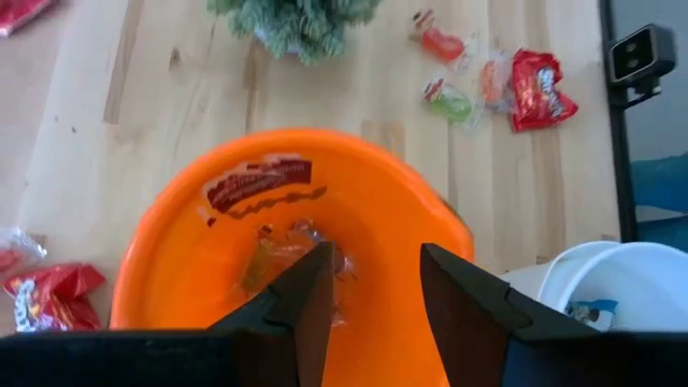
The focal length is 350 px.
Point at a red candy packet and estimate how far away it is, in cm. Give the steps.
Location: (545, 106)
Edge pixels: (545, 53), (545, 127)
Span in pixels = 127 - 53 = 74 px
Actual span ≈ 7.6 cm
Depth = focal length * actual span / span in pixels = 350 * 7.6 / 74 = 35.9 cm
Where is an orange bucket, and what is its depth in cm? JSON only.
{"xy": [345, 186], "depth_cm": 21.7}
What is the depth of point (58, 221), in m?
0.268
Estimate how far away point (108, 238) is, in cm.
27.1
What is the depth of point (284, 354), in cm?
5.1
